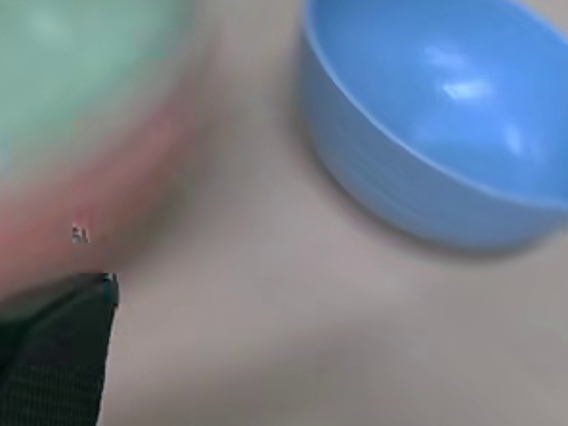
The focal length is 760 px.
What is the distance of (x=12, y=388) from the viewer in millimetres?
70

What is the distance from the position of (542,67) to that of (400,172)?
12.0 centimetres

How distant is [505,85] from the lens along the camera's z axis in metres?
0.317

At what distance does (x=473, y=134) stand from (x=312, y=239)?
3.63 inches

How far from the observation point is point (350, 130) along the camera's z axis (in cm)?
23.1

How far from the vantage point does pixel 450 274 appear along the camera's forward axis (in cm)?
28.1

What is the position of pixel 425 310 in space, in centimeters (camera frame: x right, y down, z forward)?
(5.0, 3.4, 26.5)

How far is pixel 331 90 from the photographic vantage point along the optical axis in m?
0.230

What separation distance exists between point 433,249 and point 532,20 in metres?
0.108

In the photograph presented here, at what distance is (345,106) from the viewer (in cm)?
22.7

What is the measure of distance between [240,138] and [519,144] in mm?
118

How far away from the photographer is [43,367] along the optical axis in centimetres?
7.7

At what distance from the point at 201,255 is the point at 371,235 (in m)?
0.068

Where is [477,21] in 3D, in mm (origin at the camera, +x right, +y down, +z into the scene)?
(82, -81, 316)

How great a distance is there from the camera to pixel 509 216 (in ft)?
0.758

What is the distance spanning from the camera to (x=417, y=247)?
0.284m

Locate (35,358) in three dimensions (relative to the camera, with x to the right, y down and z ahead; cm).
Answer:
(-2.5, 1.4, 7.5)
